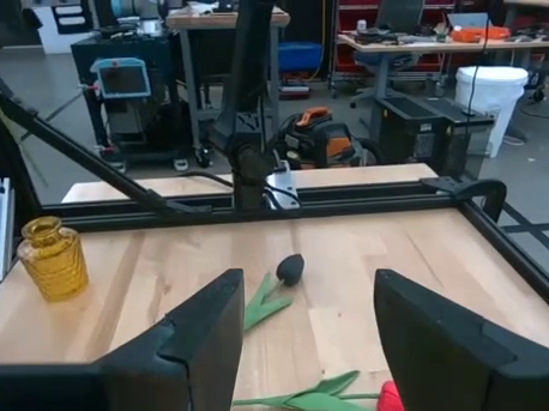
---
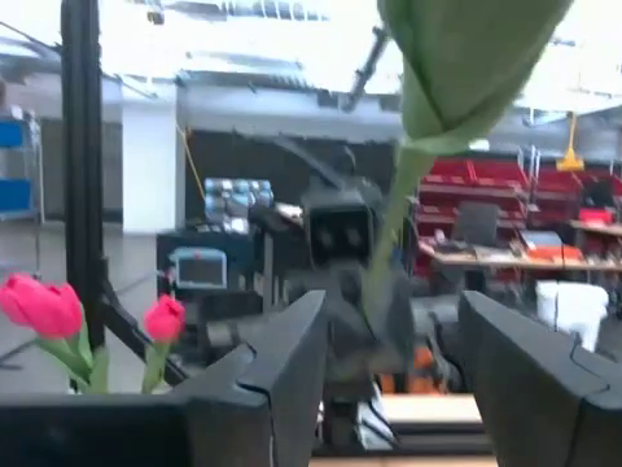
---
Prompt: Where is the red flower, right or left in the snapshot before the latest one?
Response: right

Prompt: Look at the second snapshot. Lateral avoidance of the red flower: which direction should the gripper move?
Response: right

